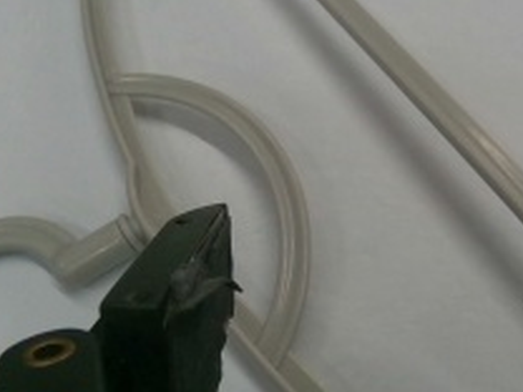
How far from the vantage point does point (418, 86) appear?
0.678ft

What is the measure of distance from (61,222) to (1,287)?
28 millimetres

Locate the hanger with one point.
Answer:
[285, 240]

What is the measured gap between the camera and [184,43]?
9.10 inches

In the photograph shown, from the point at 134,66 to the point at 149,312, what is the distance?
0.573 ft

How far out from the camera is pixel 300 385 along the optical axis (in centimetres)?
16.1

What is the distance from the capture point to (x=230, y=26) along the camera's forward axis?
23.3 cm

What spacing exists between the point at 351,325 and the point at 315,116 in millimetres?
80

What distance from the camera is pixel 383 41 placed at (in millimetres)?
219

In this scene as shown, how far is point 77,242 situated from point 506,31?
0.596 feet

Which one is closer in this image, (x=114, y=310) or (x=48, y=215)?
(x=114, y=310)

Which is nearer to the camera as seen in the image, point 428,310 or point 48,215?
point 428,310

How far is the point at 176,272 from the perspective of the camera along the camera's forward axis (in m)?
0.079

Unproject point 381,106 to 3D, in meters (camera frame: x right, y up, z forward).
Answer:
(0.046, 0.034, 0.205)

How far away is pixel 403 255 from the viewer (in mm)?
176

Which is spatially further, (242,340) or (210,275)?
(242,340)

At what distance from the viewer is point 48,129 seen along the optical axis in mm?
219

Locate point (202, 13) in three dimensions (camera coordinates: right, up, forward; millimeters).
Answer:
(-24, 77, 238)
